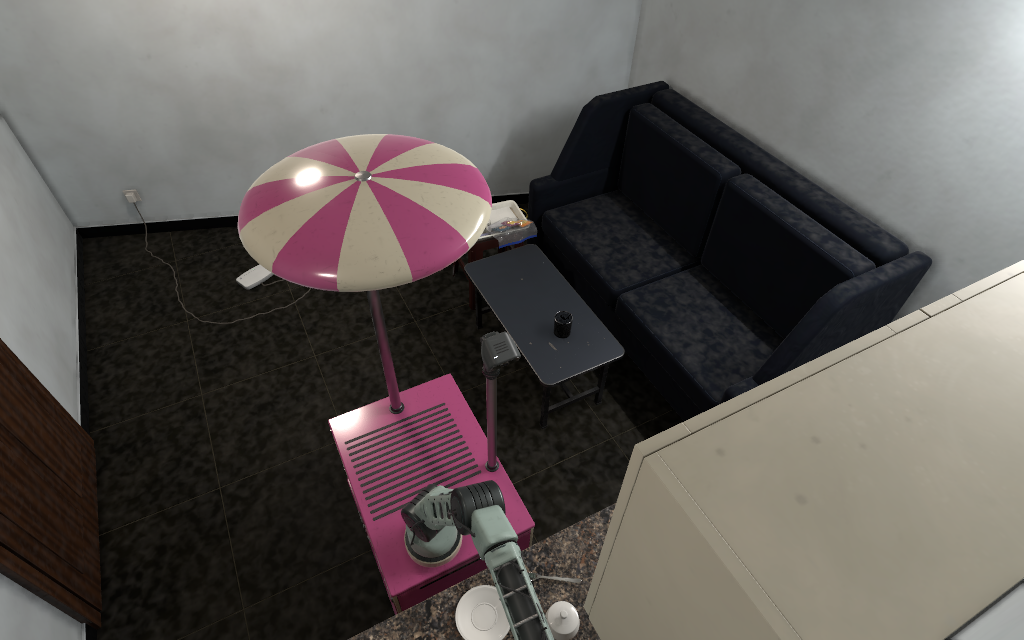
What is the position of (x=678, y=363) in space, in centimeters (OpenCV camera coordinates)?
(78.7, 20.6, 279.8)

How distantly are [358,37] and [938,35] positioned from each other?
276.7cm

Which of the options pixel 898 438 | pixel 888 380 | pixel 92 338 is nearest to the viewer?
pixel 898 438

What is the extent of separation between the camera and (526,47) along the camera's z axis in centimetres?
355.1

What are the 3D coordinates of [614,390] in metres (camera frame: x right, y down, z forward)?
(0.554, 0.381, 3.198)

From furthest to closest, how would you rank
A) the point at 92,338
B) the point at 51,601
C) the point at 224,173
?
the point at 224,173 > the point at 92,338 > the point at 51,601

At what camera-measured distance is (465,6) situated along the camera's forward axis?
10.931ft

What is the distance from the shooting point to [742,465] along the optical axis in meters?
0.666

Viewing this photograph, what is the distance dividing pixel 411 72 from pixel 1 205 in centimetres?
221.7

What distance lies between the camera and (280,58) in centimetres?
337.5

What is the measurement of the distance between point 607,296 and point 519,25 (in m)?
1.682

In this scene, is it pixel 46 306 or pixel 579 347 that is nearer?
pixel 579 347

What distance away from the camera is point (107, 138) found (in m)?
3.547

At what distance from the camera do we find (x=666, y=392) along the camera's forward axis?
3039 millimetres

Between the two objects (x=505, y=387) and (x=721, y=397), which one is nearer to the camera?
(x=721, y=397)

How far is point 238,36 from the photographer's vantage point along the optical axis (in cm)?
325.8

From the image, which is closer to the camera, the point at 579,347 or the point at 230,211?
the point at 579,347

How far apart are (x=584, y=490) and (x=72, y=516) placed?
2.162 metres

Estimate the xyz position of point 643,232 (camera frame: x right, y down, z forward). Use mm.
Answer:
(768, -511, 3457)

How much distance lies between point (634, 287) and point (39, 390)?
2789 mm

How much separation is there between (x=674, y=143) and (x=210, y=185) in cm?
292.9

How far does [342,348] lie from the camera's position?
11.044 ft

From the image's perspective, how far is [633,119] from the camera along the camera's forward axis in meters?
3.358
